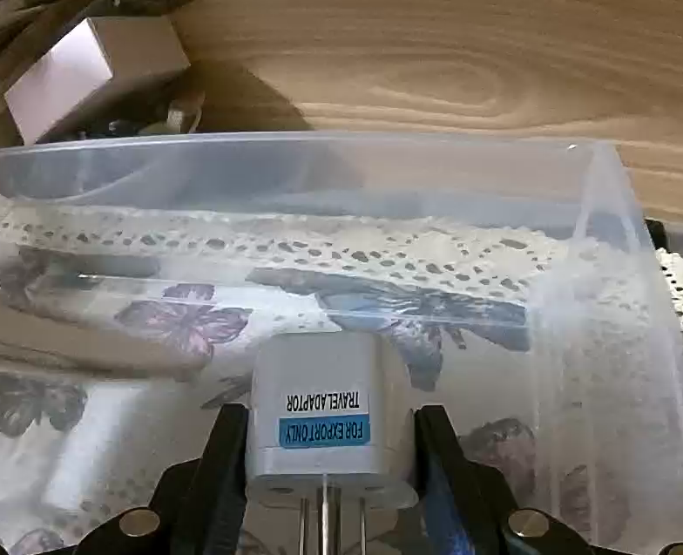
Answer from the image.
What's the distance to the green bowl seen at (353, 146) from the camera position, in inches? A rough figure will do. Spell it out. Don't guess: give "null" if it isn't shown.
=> null
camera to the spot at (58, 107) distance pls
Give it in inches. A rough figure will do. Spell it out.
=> nine inches
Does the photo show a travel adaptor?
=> yes
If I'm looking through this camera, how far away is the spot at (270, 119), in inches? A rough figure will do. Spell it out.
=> eleven inches
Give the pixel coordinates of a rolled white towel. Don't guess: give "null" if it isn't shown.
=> null
